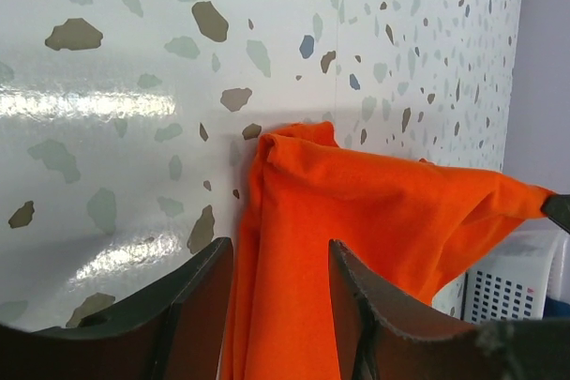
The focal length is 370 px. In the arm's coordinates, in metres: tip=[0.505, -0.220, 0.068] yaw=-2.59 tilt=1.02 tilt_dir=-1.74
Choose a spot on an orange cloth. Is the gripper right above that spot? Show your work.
Orange cloth: pixel (419, 221)
Going straight down, the gripper lands at: (202, 222)
Offset right in the image ≈ 0.099 m
Offset up in the image ≈ -0.006 m
Image right, in the arm's axes = (cos(yaw), sin(yaw)) = (cos(-2.59), sin(-2.59)) = (-0.852, -0.524)
Image up, in the arm's axes = (-sin(yaw), cos(yaw)) = (0.524, -0.852)
Move = offset right × image right + offset up × image up = 0.099 × (-0.852, -0.524) + (-0.006) × (0.524, -0.852) = (-0.087, -0.047) m
New position = tip + move = (0.505, -0.220) + (-0.087, -0.047) = (0.418, -0.267) m
Distance to move = √((-0.087)² + (-0.047)²) = 0.099 m
Lined up (within 0.02 m)? 0.099 ≥ 0.02, so no
